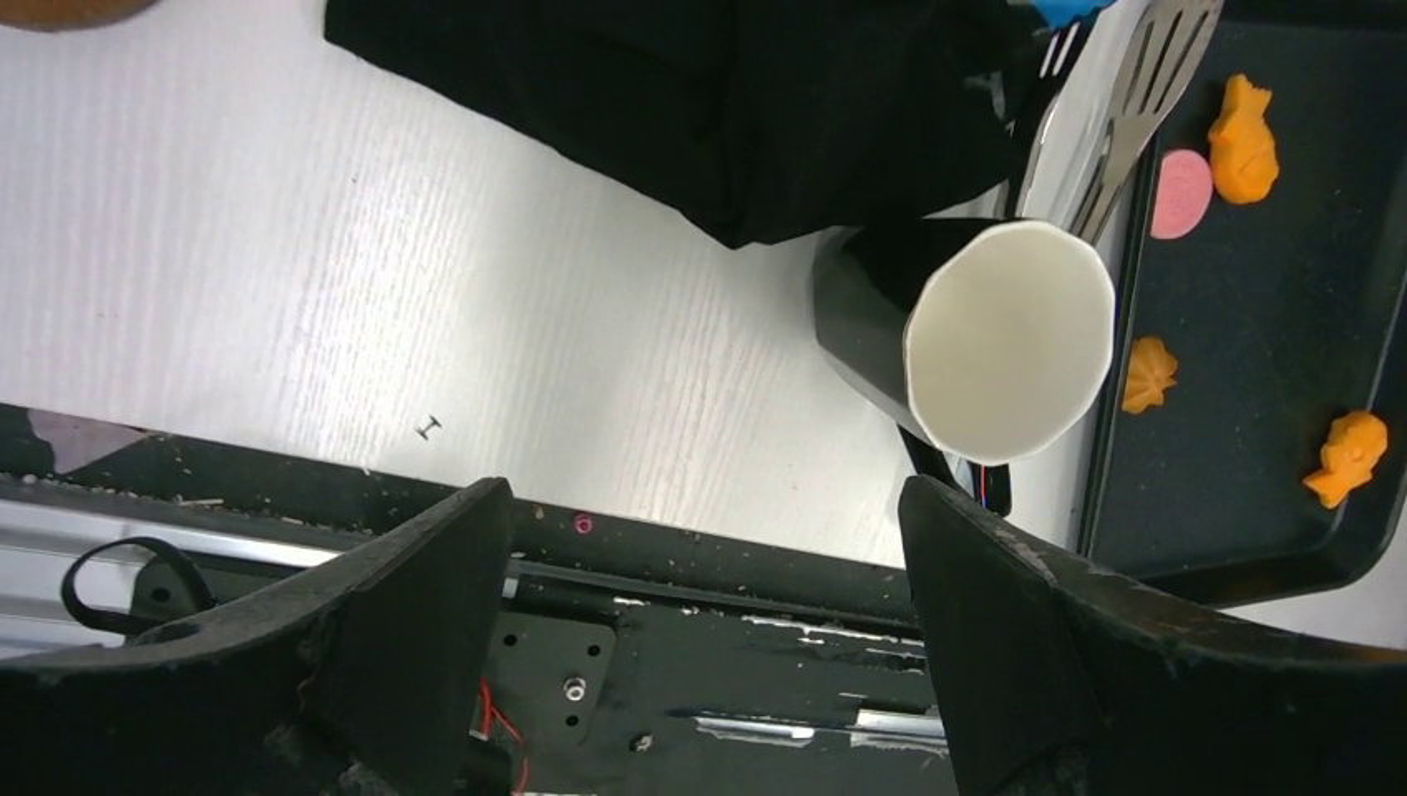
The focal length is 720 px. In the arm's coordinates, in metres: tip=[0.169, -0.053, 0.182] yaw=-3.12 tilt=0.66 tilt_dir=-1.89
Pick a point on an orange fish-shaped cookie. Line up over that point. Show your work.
Orange fish-shaped cookie: at (1150, 360)
Where the gripper would land: (607, 340)
Gap right in the picture ≈ 0.291 m
Gap up in the picture ≈ -0.024 m
Picture right, in the arm's axes = (cos(yaw), sin(yaw)) = (cos(-3.12), sin(-3.12)) = (-1.000, -0.022)
Picture up, in the arm's axes = (-sin(yaw), cos(yaw)) = (0.022, -1.000)
Move = gap right × picture right + gap up × picture up = 0.291 × (-1.000, -0.022) + (-0.024) × (0.022, -1.000) = (-0.292, 0.018) m
New position = tip + move = (0.169, -0.053) + (-0.292, 0.018) = (-0.123, -0.035) m
Distance to move = √((-0.292)² + 0.018²) = 0.293 m
Already lined up (within 0.02 m)? 0.293 ≥ 0.02, so no
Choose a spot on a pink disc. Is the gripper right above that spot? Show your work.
Pink disc: at (1185, 174)
Where the gripper would land: (607, 340)
Gap right in the picture ≈ 0.296 m
Gap up in the picture ≈ 0.072 m
Picture right, in the arm's axes = (cos(yaw), sin(yaw)) = (cos(-3.12), sin(-3.12)) = (-1.000, -0.022)
Picture up, in the arm's axes = (-sin(yaw), cos(yaw)) = (0.022, -1.000)
Move = gap right × picture right + gap up × picture up = 0.296 × (-1.000, -0.022) + 0.072 × (0.022, -1.000) = (-0.294, -0.079) m
New position = tip + move = (0.169, -0.053) + (-0.294, -0.079) = (-0.125, -0.132) m
Distance to move = √((-0.294)² + (-0.079)²) = 0.304 m
Lined up (within 0.02 m)? 0.304 ≥ 0.02, so no
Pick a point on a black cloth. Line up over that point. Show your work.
Black cloth: at (793, 116)
Where the gripper would land: (607, 340)
Gap right in the picture ≈ 0.057 m
Gap up in the picture ≈ 0.086 m
Picture right, in the arm's axes = (cos(yaw), sin(yaw)) = (cos(-3.12), sin(-3.12)) = (-1.000, -0.022)
Picture up, in the arm's axes = (-sin(yaw), cos(yaw)) = (0.022, -1.000)
Move = gap right × picture right + gap up × picture up = 0.057 × (-1.000, -0.022) + 0.086 × (0.022, -1.000) = (-0.055, -0.087) m
New position = tip + move = (0.169, -0.053) + (-0.055, -0.087) = (0.114, -0.140) m
Distance to move = √((-0.055)² + (-0.087)²) = 0.103 m
Already lined up (within 0.02 m)? 0.103 ≥ 0.02, so no
